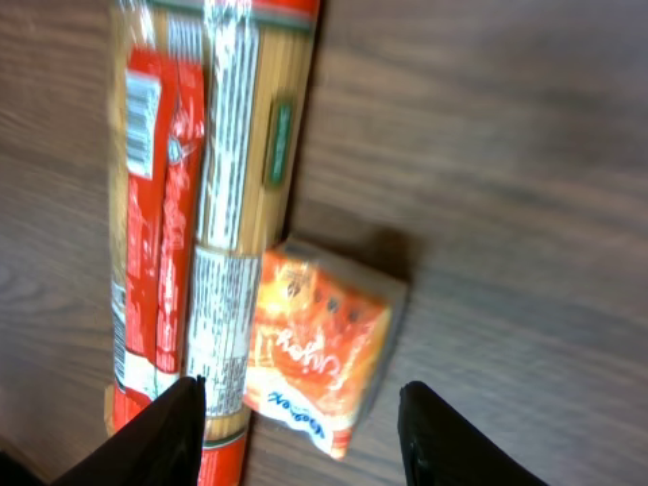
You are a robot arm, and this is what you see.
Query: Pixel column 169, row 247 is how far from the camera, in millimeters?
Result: 161 millimeters.
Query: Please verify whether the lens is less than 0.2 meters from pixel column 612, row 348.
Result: Yes.
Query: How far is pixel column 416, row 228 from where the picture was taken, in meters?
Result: 0.16 meters.
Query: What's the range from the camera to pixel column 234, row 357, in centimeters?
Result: 18 centimeters.
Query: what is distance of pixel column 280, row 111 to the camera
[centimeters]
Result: 15 centimeters.
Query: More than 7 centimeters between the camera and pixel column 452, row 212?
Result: Yes.
